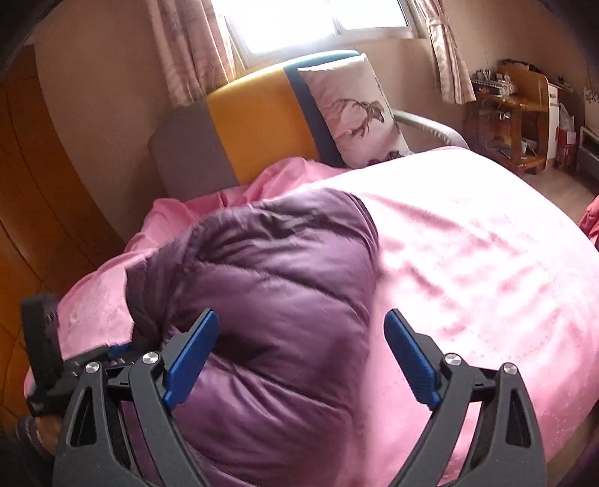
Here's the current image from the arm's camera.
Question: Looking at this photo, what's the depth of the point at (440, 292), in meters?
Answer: 0.207 metres

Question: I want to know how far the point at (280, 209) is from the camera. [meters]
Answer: 0.206 metres

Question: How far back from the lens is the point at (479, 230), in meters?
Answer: 0.238 metres

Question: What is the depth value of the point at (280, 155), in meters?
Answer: 0.976 metres

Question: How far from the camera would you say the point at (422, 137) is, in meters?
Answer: 0.907 metres

